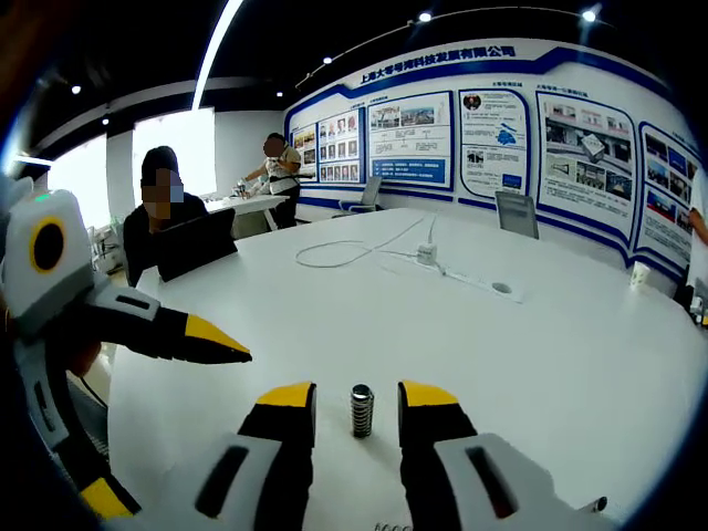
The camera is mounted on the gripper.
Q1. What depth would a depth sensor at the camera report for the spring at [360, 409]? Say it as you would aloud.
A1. Thirteen centimetres

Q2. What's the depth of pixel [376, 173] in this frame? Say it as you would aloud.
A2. Two hundred seventy-three centimetres

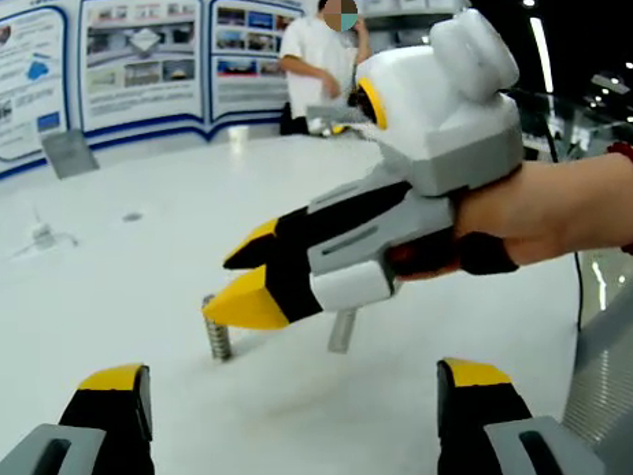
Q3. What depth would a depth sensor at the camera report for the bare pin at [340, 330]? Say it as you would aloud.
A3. Twenty-four centimetres

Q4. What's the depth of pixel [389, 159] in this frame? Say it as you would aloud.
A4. Fifteen centimetres

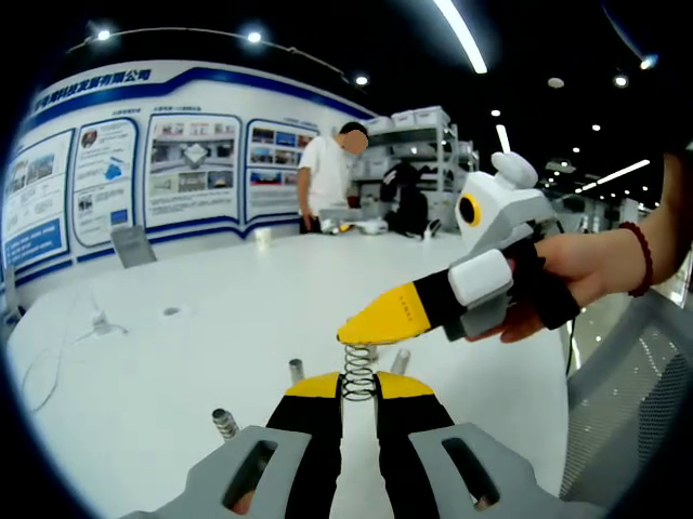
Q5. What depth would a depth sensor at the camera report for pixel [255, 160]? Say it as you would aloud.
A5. Two hundred one centimetres

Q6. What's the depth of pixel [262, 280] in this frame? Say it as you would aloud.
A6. Fifty-four centimetres

